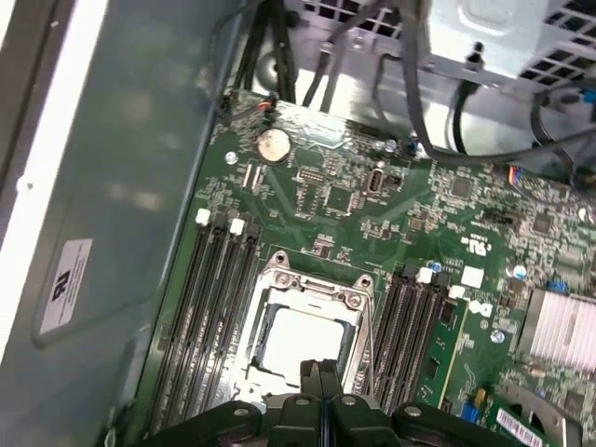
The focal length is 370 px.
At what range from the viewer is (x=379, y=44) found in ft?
0.82

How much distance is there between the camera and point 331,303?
0.744ft

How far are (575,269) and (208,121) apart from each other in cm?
25.6

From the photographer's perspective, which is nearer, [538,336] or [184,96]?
[184,96]

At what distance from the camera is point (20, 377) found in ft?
0.36

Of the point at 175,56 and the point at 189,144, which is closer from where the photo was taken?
the point at 175,56

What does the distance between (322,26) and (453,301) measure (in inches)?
7.84

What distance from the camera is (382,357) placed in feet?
0.76

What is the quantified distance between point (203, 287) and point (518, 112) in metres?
0.24

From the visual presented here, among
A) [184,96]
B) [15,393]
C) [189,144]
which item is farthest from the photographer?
[189,144]

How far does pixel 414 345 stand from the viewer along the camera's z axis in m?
0.23

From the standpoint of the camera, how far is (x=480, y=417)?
0.730 ft

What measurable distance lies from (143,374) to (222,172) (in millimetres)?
135

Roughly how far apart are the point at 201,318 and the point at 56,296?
119 mm

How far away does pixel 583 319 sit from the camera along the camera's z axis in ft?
0.76

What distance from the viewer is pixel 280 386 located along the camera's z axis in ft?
0.74

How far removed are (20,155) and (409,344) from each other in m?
0.22

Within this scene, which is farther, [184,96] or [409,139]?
[409,139]

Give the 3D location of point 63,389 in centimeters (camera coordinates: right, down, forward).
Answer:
(-9.0, 6.2, 14.1)

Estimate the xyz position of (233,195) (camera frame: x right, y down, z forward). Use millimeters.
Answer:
(-40, -21, 232)

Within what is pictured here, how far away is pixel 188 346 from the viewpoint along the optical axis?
0.23 metres

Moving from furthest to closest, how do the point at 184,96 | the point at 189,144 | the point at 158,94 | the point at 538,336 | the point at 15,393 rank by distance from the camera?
the point at 538,336, the point at 189,144, the point at 184,96, the point at 158,94, the point at 15,393

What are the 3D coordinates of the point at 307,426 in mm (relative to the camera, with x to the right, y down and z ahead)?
(3, 51, 94)
